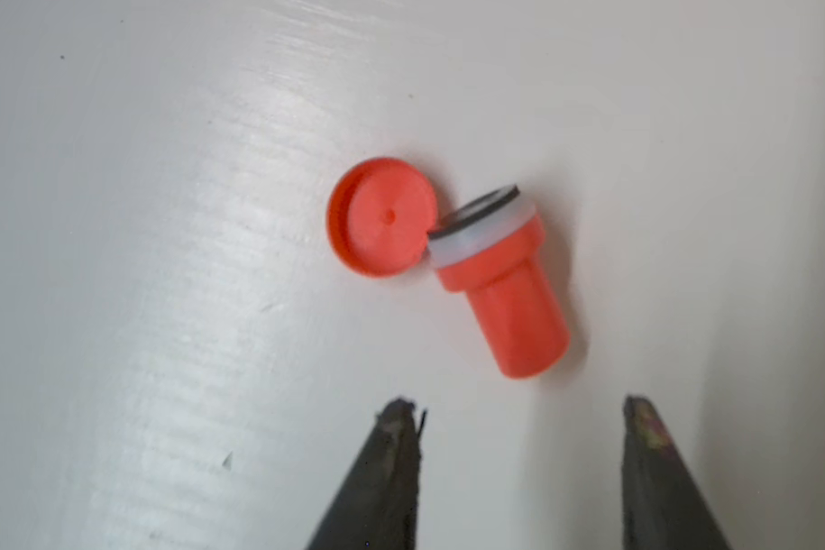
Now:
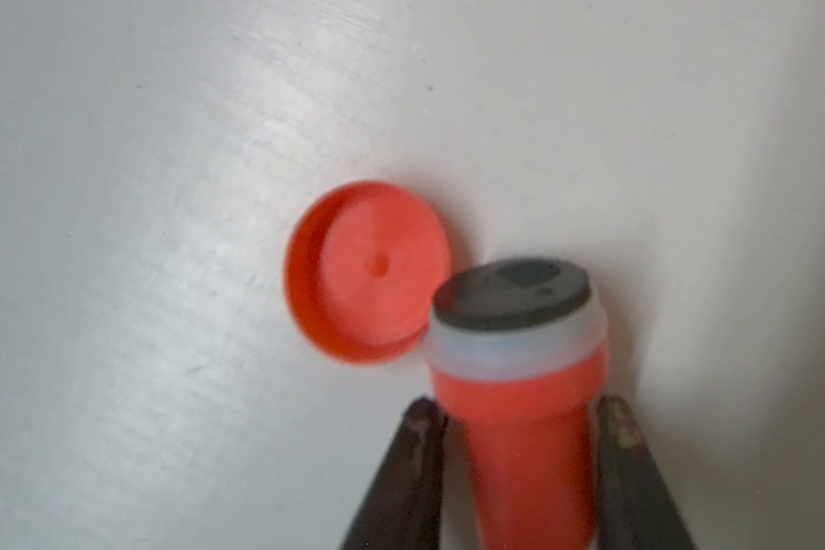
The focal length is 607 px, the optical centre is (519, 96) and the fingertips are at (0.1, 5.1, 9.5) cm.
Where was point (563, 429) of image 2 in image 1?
[521, 273]
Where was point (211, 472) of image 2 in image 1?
[286, 374]
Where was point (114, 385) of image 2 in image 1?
[211, 327]
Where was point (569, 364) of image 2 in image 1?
[513, 230]
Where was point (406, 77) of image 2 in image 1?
[394, 90]
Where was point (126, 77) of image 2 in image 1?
[200, 117]
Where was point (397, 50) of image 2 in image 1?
[386, 73]
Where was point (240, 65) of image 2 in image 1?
[278, 98]
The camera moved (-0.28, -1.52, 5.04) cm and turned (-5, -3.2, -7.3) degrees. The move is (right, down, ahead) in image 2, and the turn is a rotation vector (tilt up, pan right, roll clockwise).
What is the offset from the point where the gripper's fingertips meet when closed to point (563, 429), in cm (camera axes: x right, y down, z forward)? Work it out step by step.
Match in image 1: (521, 273)
Lens distortion: small
Without the rotation = (521, 273) rotated by (5, 3.2, 7.3) degrees = (536, 218)
Shift in y = 218 - 429 = -211 px
Pixels from centre = 218 - 96 = 122 px
Depth = (focal length · move down - pixels from centre · move ahead) / shift = (607 · (-1.52) - 122 · 5.04) / (-211) = (-922.64 - 614.88) / (-211) = -1537.52 / (-211) = 7.3 cm
Right of the camera ≈ 0.5 cm
Down from the camera ≈ 3.7 cm
Offset = (right, down, depth) - fingertips = (0.5, 3.7, 7.3) - (0.1, 5.1, 9.5) = (0.4, -1.4, -2.2) cm
Between the fingers? no
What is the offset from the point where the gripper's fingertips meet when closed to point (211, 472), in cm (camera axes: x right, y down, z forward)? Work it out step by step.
Match in image 1: (286, 374)
Lens distortion: small
Without the rotation = (286, 374) rotated by (5, 3.2, 7.3) degrees = (303, 280)
Shift in y = 280 - 472 = -192 px
Pixels from centre = 280 - 96 = 184 px
Depth = (focal length · move down - pixels from centre · move ahead) / shift = (607 · (-1.52) - 184 · 5.04) / (-192) = (-922.64 - 927.36) / (-192) = -1850 / (-192) = 9.6 cm
Right of the camera ≈ -4.9 cm
Down from the camera ≈ 5.6 cm
Offset = (right, down, depth) - fingertips = (-4.9, 5.6, 9.6) - (0.1, 5.1, 9.5) = (-5.0, 0.5, 0.1) cm
Between the fingers? maybe
